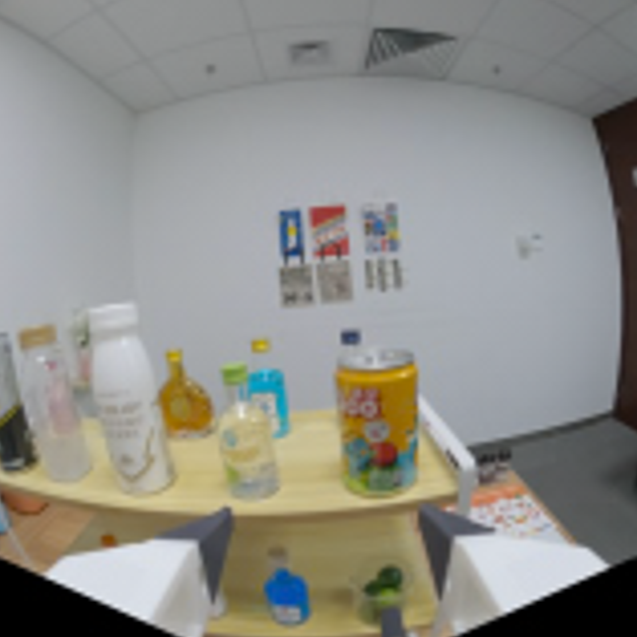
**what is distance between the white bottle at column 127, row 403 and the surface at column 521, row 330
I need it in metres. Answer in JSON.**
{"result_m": 2.36}

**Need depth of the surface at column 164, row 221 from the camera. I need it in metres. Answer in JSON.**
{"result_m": 1.99}

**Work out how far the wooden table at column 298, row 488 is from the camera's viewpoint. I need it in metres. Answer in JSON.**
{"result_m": 0.24}

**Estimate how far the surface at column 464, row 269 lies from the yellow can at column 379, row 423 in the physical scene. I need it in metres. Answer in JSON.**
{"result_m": 2.04}

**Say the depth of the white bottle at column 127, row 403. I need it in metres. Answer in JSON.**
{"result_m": 0.22}

